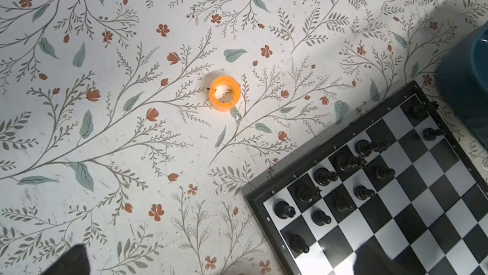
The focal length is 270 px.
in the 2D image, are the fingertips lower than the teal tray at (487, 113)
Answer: Yep.
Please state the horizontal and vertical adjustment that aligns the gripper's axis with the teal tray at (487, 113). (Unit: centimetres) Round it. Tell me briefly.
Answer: Shift 34 centimetres to the right and 8 centimetres down.
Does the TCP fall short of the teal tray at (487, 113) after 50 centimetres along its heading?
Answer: nope
